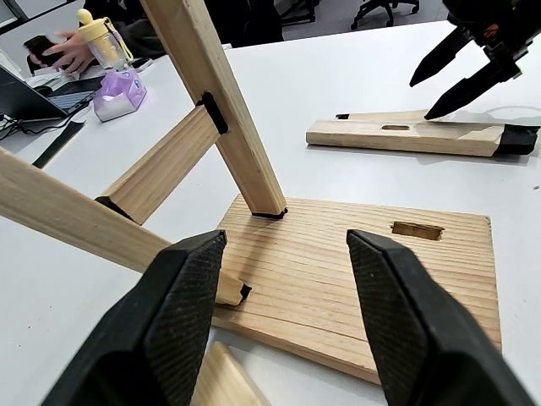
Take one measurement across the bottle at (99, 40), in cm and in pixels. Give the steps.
Real size ≈ 8.2 cm
Edge pixels: (90, 47), (115, 31)
Size in pixels = √((115 - 90)² + (47 - 31)²) = 30 px
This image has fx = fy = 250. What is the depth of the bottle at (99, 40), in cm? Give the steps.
Depth = focal length × real size / size in pixels = 250 × 8.2 / 30 = 68.3 cm
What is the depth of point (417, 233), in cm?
21.5
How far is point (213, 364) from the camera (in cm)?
19.3
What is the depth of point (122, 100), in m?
0.578
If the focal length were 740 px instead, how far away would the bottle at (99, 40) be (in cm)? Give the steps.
Depth = focal length × real size / size in pixels = 740 × 8.2 / 30 = 202.3 cm
